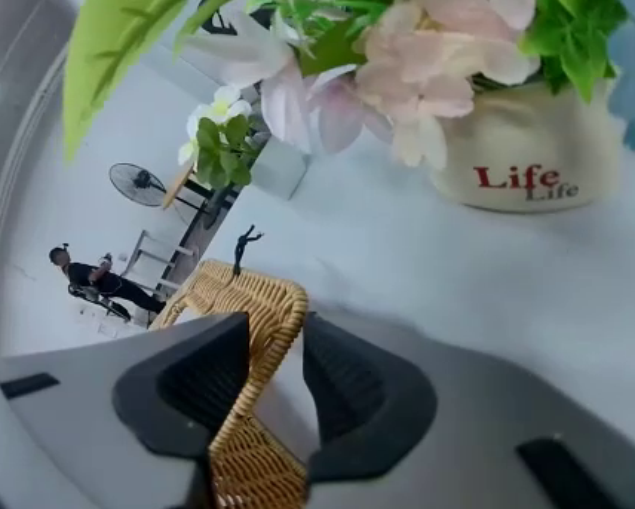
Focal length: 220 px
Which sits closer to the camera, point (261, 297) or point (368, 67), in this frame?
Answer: Point (368, 67).
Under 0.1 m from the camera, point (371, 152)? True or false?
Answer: false
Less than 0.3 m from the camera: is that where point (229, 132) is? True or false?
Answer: true
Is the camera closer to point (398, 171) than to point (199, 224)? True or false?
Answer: true
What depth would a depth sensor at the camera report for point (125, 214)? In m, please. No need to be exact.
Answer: The depth is 2.47 m.
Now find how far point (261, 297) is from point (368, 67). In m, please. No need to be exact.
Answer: About 0.13 m, straight-line.
